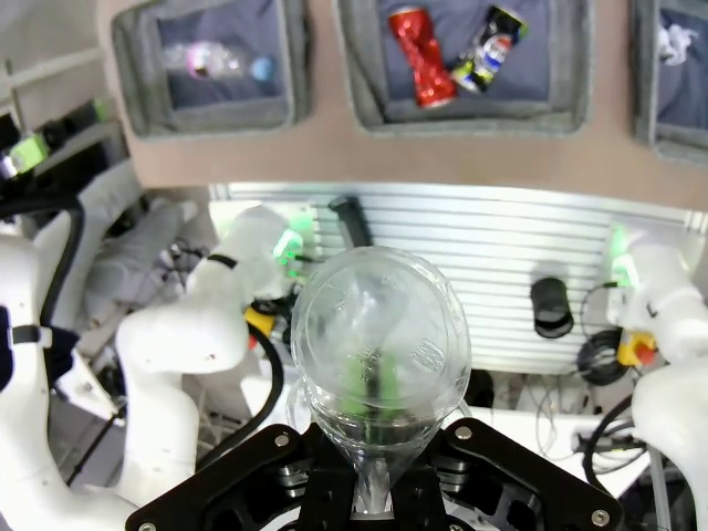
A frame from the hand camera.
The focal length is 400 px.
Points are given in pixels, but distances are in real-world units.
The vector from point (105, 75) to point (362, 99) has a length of 1705 millimeters.
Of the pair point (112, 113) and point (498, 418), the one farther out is point (112, 113).
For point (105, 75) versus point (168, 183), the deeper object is point (105, 75).
